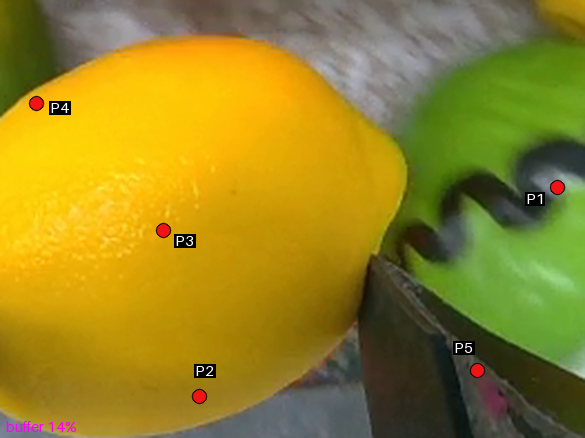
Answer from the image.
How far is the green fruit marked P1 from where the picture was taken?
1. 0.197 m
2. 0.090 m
1
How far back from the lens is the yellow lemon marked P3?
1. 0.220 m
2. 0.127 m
2
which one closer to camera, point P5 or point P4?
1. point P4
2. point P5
2
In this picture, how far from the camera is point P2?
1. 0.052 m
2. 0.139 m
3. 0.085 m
2
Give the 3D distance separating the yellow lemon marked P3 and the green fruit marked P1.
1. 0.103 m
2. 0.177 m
1
